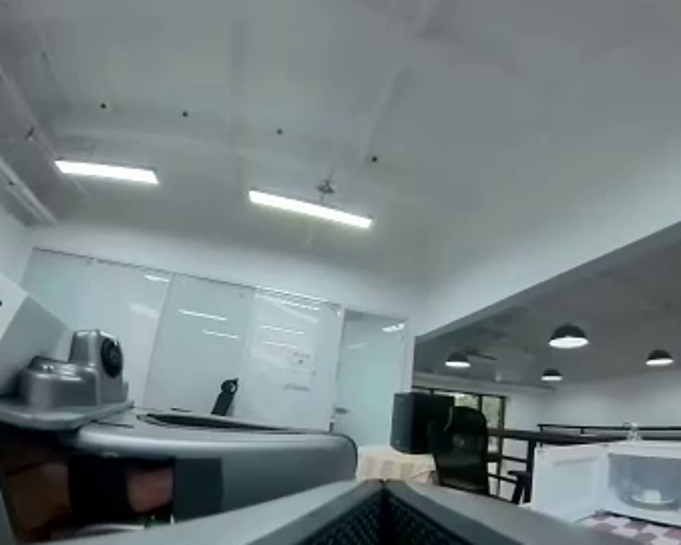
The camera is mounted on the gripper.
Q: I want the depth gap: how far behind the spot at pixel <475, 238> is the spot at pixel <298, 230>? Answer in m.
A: 0.97 m
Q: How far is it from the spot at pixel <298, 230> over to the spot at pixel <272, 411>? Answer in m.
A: 2.43 m
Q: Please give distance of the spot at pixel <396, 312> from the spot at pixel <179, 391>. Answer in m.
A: 2.99 m
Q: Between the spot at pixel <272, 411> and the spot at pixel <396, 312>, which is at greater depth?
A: the spot at pixel <396, 312>
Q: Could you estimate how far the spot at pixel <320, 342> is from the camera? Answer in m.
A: 3.85 m
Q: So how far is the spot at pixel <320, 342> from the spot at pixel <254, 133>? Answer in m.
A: 2.60 m
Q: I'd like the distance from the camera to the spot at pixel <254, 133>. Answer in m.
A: 3.38 m
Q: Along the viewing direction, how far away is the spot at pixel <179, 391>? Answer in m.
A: 3.25 m
